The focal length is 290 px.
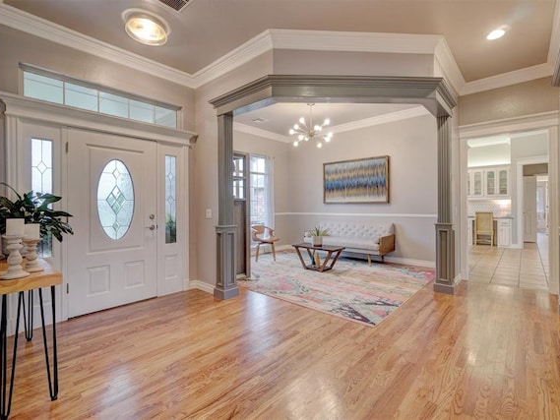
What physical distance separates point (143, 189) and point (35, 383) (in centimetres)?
220

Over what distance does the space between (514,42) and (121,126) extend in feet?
15.0

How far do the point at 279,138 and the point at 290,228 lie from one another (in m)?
2.42

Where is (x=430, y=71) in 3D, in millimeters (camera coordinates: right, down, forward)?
(1645, -1513, 3142)

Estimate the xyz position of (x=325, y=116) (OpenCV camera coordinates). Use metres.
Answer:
(0.96, -1.96, 6.12)

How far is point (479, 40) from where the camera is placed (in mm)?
3145

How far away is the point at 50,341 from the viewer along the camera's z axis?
2707 millimetres

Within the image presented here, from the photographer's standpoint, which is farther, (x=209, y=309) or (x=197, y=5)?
(x=209, y=309)

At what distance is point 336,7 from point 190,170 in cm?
270

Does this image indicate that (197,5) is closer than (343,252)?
Yes

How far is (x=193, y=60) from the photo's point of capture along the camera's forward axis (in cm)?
371

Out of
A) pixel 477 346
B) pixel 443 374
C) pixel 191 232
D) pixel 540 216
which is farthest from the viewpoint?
pixel 540 216

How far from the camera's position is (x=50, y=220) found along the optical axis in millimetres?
2195

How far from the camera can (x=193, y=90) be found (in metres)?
4.28

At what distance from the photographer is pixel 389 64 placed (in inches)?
125

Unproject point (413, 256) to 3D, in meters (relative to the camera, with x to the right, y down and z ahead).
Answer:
(2.69, 0.93, 5.80)

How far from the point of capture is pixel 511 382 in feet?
6.41

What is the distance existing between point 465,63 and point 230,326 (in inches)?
165

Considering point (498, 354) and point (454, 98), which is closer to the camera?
point (498, 354)

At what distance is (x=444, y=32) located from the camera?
302 cm

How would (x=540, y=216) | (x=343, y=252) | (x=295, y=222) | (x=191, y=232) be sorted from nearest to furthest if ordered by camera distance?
(x=191, y=232) → (x=343, y=252) → (x=295, y=222) → (x=540, y=216)

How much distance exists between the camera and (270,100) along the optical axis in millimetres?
3317

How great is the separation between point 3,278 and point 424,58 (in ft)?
13.1
